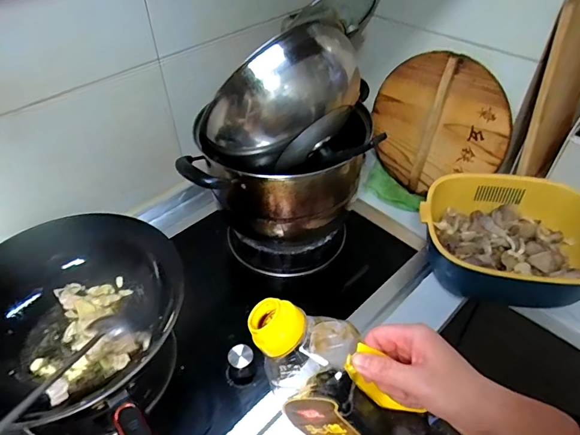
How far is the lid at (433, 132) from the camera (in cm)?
88.3
